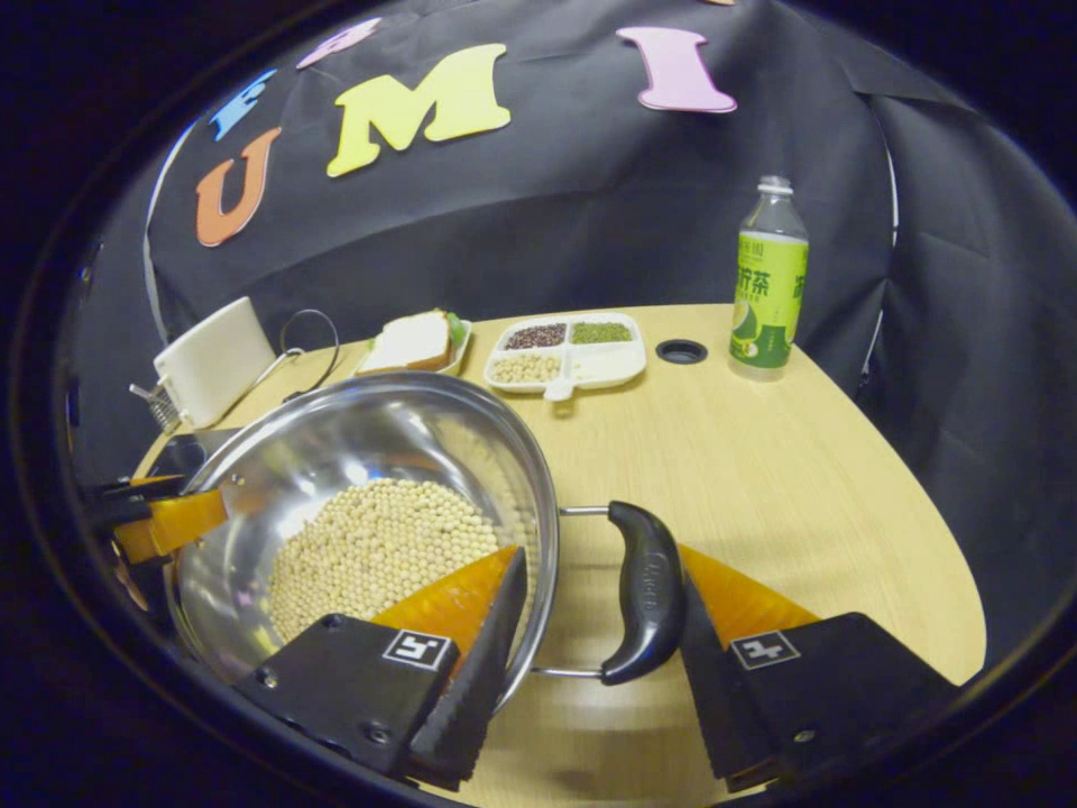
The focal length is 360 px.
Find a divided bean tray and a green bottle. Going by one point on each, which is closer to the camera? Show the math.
Divided bean tray: at (595, 366), depth ≈ 34.0 cm
Green bottle: at (774, 231), depth ≈ 23.0 cm
Comparison: 23.0 < 34.0
Closer: green bottle
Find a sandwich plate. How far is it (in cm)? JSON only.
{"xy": [460, 349], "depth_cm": 40.3}
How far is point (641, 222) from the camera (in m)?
0.52
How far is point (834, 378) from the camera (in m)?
0.67
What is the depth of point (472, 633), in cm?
7.7
